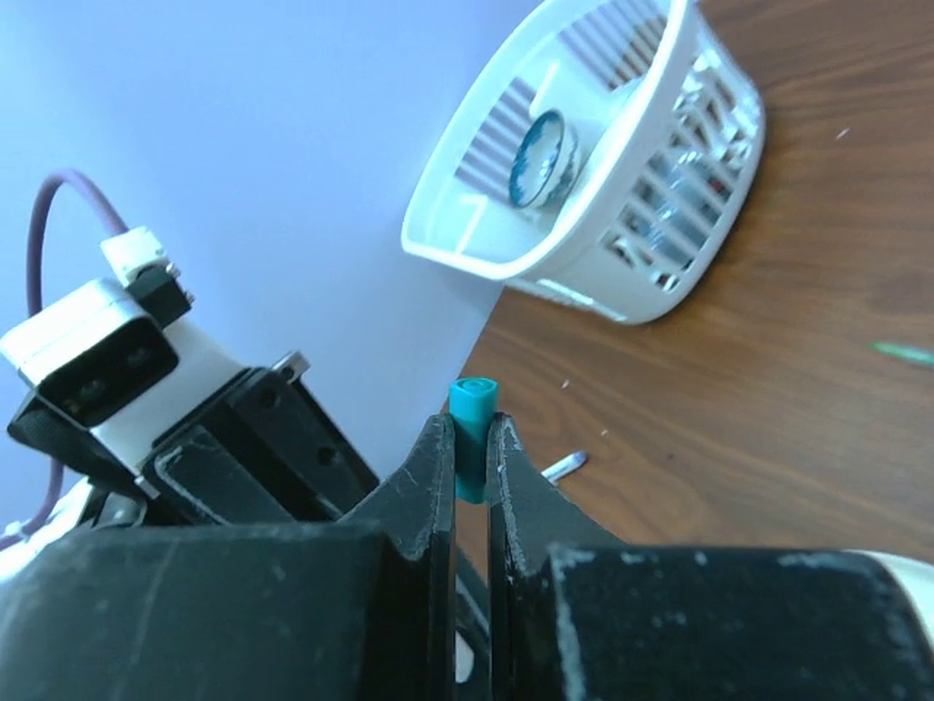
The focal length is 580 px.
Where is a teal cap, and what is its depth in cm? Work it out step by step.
Location: (470, 399)
Edges: (473, 377), (473, 503)
Size in the image = 503 - 377 = 126 px
Physical size ≈ 3.1 cm
Distance = focal length · physical size / size in the image = 580 · 3.1 / 126 = 14.3 cm
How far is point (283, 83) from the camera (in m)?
0.659
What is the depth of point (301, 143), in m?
0.683
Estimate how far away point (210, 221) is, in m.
0.663
